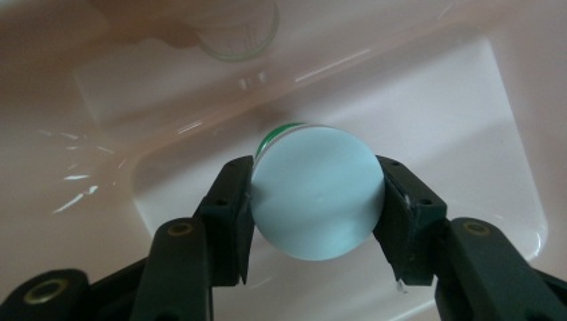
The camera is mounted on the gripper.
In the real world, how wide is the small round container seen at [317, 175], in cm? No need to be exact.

To grasp the small round container seen at [317, 175], the gripper must open about 4 cm.

